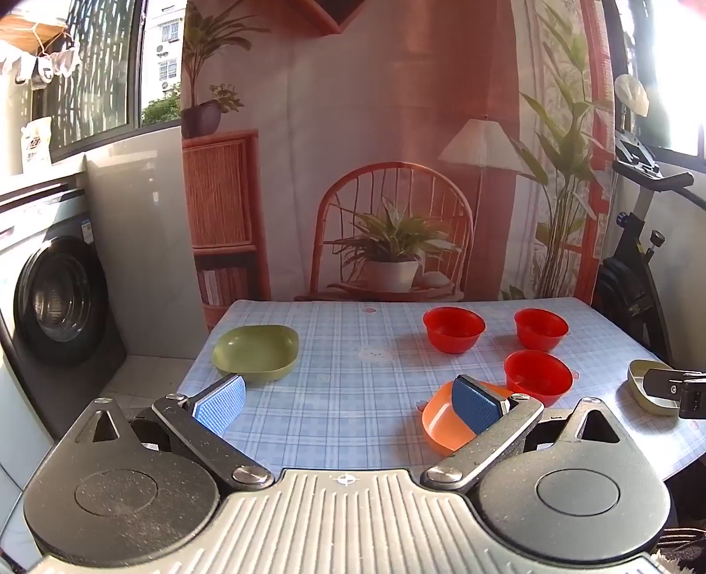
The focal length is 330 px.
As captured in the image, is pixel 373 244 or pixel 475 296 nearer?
pixel 373 244

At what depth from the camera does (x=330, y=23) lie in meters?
0.586

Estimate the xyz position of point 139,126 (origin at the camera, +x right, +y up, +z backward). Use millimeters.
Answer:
(-908, 754, -1090)

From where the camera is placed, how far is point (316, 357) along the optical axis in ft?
1.902

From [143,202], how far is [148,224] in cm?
9.3

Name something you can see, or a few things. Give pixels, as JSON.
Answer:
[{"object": "washing machine", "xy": [58, 300]}]

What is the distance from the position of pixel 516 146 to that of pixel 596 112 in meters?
0.349

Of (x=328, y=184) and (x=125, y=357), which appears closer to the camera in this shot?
(x=328, y=184)

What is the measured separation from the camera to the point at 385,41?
2.000 ft

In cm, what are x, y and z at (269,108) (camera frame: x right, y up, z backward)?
(-18.3, 45.0, -67.6)

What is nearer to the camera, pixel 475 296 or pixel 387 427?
pixel 387 427

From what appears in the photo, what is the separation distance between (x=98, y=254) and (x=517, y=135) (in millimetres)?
1655

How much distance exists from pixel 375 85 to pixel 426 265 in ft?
1.586

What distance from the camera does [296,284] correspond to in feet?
2.877

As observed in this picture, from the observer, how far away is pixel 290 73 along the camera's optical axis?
0.643m

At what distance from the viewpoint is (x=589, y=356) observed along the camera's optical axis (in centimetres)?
53.5

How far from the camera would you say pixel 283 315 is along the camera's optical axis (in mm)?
729

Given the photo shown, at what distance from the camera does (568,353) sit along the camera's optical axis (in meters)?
0.553
